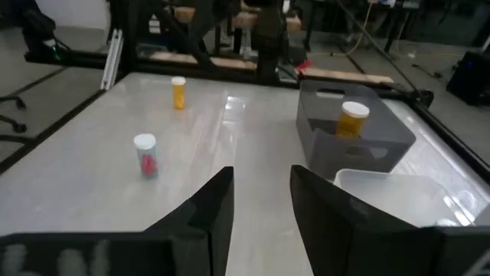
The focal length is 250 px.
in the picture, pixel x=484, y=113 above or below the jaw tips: above
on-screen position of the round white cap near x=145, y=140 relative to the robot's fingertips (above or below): above
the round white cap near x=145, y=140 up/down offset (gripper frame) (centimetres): 6.0 down
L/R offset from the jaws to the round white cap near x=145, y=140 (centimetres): 13.5 to the left
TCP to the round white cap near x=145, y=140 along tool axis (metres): 0.199
